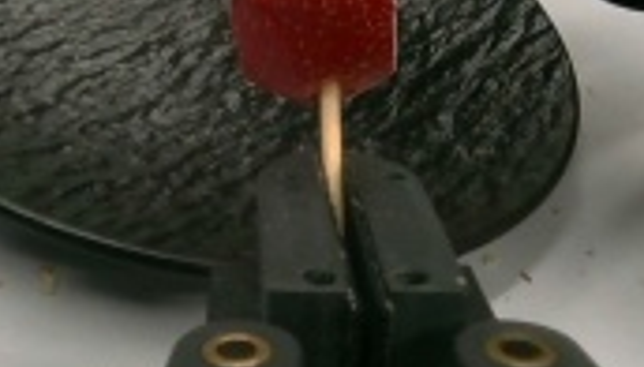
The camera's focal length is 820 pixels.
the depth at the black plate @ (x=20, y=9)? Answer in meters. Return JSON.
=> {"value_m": 0.213}
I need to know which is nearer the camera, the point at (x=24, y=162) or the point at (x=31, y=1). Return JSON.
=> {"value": "point at (x=24, y=162)"}
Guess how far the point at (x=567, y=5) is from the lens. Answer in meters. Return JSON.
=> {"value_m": 0.322}
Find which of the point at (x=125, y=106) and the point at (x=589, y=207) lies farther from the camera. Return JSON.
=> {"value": "point at (x=589, y=207)"}
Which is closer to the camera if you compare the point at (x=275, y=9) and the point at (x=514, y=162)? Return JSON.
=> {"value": "point at (x=275, y=9)"}
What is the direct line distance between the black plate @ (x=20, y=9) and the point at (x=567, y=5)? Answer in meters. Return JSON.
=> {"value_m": 0.208}
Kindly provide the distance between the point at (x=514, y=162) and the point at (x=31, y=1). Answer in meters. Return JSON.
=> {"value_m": 0.136}
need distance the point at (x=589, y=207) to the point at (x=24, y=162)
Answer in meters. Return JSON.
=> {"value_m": 0.155}
